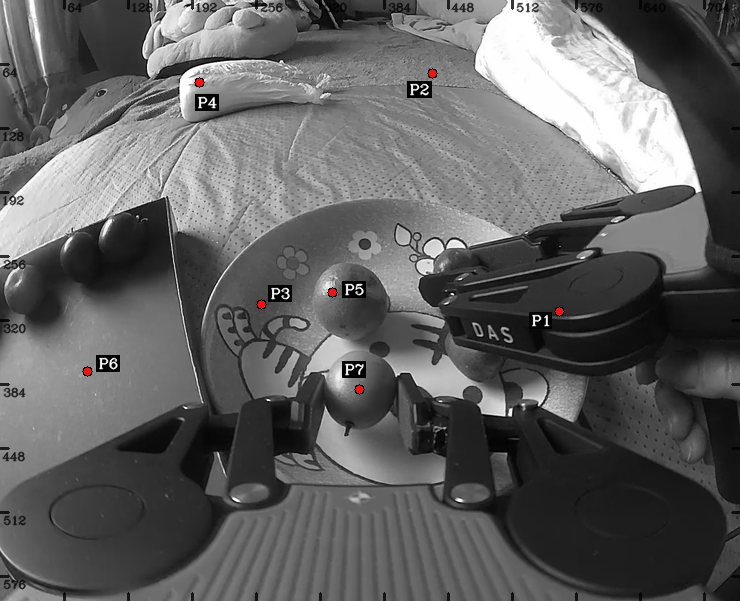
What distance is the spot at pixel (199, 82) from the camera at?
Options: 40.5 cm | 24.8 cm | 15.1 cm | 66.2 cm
40.5 cm
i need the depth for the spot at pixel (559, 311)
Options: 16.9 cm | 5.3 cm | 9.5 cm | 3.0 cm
9.5 cm
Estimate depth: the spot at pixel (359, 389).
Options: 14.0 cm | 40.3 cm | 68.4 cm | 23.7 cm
14.0 cm
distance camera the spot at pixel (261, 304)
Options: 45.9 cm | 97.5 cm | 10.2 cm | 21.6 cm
21.6 cm
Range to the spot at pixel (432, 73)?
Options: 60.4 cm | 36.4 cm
60.4 cm
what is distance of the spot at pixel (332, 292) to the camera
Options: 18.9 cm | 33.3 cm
18.9 cm
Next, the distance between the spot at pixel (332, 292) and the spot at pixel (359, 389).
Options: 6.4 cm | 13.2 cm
6.4 cm
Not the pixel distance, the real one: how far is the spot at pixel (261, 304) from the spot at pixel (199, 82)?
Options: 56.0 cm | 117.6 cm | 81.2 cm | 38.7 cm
38.7 cm
